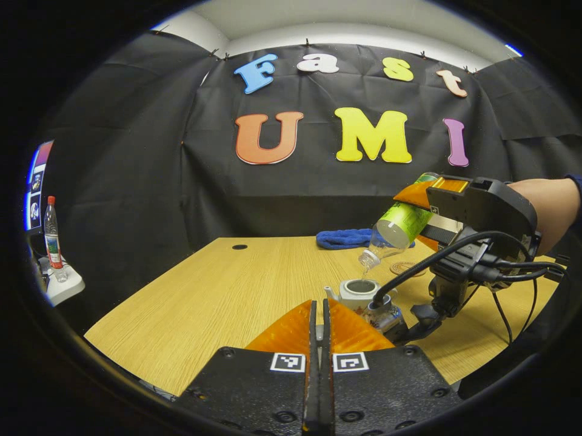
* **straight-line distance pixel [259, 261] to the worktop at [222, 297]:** 20.5 cm
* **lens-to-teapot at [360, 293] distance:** 22.5 cm
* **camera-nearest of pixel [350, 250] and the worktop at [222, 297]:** the worktop at [222, 297]
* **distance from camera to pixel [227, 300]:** 30.2 cm
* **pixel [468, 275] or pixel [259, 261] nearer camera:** pixel [468, 275]
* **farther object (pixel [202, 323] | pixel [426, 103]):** pixel [426, 103]
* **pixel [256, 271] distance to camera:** 44.0 cm
